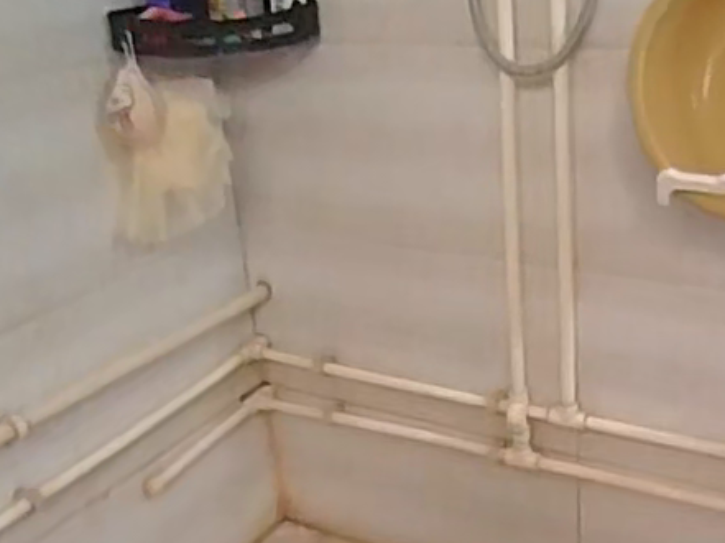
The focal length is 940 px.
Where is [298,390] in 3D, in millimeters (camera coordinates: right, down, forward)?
(-108, 208, 1652)

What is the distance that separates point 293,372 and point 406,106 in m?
0.555

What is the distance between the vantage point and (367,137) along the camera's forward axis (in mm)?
1371

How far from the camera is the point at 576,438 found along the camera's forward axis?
134.6cm

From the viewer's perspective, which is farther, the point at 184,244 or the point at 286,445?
the point at 286,445

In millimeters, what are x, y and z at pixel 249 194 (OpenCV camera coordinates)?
(-179, -124, 1534)

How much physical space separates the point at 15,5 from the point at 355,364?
71.5cm

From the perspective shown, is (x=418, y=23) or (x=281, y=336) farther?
(x=281, y=336)

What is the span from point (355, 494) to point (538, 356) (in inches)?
23.01

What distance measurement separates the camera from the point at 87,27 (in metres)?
1.293

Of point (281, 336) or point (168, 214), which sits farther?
point (281, 336)

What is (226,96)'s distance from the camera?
4.659 ft

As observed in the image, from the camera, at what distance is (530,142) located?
3.984ft

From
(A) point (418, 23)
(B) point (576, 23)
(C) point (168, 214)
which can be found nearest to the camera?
(B) point (576, 23)

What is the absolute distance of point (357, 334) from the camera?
1515 millimetres

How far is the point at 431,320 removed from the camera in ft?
4.653

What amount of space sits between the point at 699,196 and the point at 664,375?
386 mm

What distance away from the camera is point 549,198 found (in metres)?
1.230

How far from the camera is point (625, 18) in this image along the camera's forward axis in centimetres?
110.4

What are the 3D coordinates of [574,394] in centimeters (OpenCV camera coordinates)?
(30.5, 17.5, 131.9)

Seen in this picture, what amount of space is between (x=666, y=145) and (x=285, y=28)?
0.566 metres

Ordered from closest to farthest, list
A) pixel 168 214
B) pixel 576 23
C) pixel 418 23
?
pixel 576 23 → pixel 418 23 → pixel 168 214

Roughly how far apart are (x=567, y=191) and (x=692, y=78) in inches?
9.46
